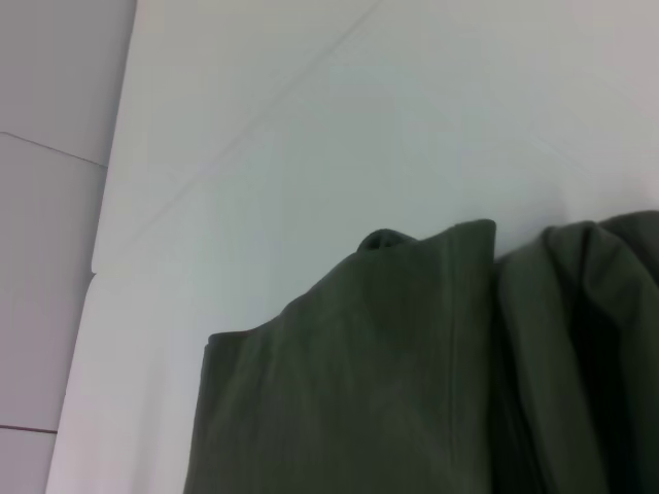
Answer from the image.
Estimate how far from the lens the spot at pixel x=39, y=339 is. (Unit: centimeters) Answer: Depth: 86.8 cm.
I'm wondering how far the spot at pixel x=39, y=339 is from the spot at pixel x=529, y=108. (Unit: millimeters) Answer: Around 794 mm, point to point.
